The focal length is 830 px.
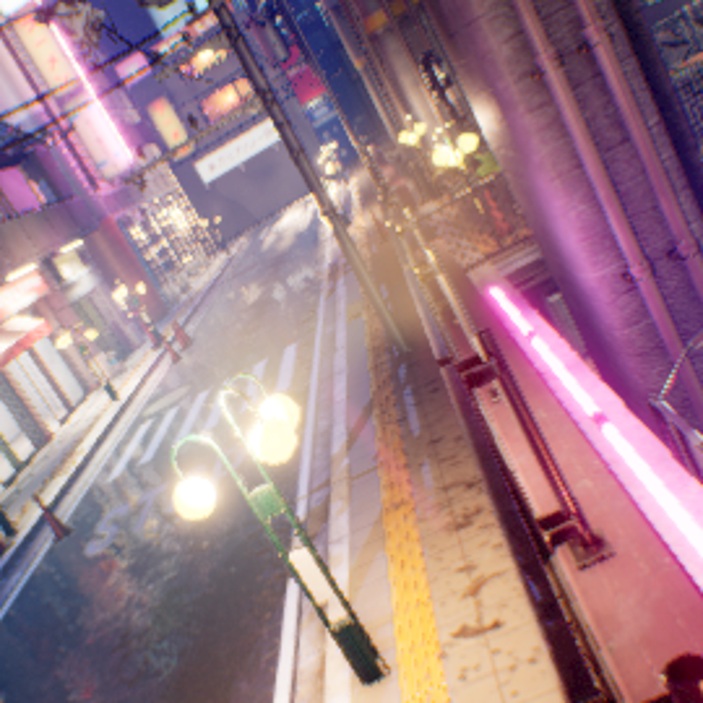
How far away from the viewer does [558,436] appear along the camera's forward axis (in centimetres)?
563

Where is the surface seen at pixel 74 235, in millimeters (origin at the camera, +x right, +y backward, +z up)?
(-8825, -25698, 3578)

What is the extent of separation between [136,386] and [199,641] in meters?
15.0

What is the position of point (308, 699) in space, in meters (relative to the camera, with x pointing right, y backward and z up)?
(-0.36, -6.37, -2.74)

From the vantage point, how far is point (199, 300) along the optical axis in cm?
3251

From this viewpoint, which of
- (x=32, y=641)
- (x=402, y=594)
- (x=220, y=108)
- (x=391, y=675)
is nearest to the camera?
(x=391, y=675)

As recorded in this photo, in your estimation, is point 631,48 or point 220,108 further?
point 220,108

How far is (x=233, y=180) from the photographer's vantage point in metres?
56.4

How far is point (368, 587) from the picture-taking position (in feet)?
23.2

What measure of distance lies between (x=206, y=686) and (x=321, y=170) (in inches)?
2021

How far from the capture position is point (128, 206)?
3594cm

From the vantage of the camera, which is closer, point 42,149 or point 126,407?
point 126,407

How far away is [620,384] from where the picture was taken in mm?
11529

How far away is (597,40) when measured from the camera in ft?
30.1

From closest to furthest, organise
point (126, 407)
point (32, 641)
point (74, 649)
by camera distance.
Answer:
point (74, 649)
point (32, 641)
point (126, 407)

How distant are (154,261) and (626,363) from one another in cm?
2832

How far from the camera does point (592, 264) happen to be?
1022cm

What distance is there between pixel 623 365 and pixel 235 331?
46.1 ft

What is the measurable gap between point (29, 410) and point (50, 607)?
10973 mm

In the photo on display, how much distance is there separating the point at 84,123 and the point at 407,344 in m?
24.6

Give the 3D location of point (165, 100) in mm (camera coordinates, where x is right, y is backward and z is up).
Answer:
(-10305, -45157, 13445)

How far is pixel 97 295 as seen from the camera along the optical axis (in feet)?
93.1

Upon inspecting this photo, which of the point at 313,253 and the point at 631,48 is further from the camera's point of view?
the point at 313,253
